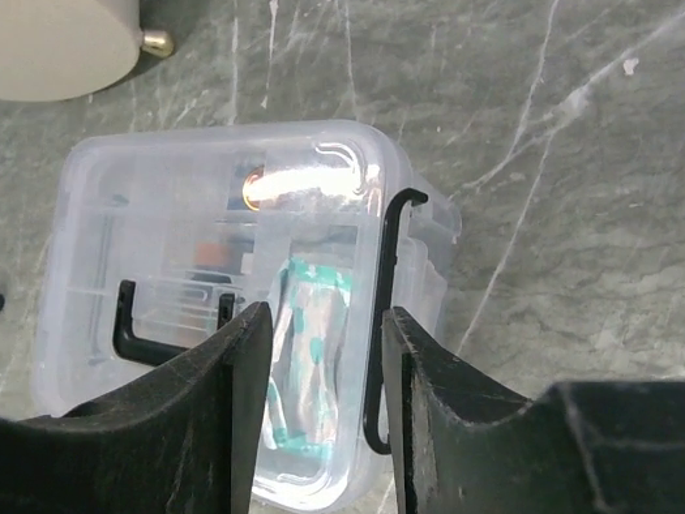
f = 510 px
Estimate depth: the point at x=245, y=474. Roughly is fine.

0.11 m

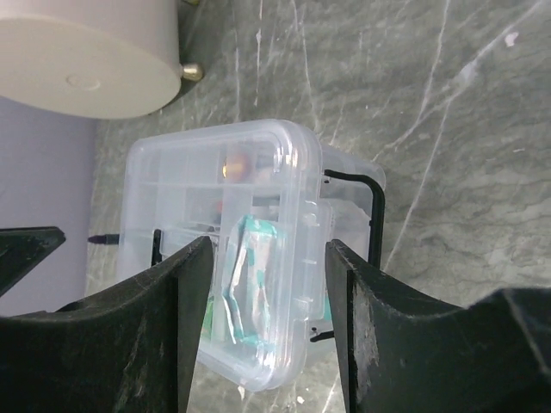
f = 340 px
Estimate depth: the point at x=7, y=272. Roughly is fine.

0.25 m

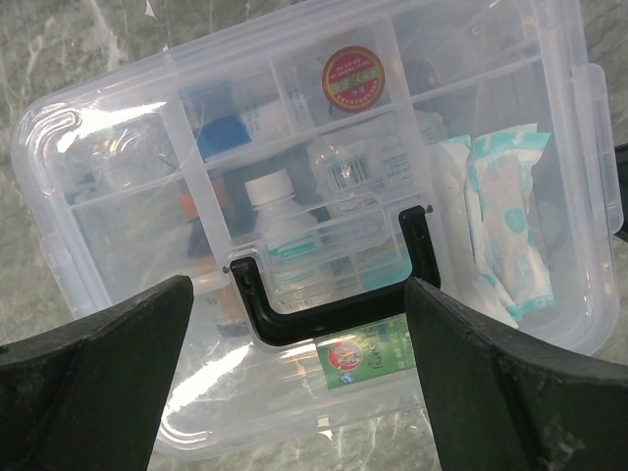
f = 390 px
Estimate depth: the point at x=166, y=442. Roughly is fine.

0.17 m

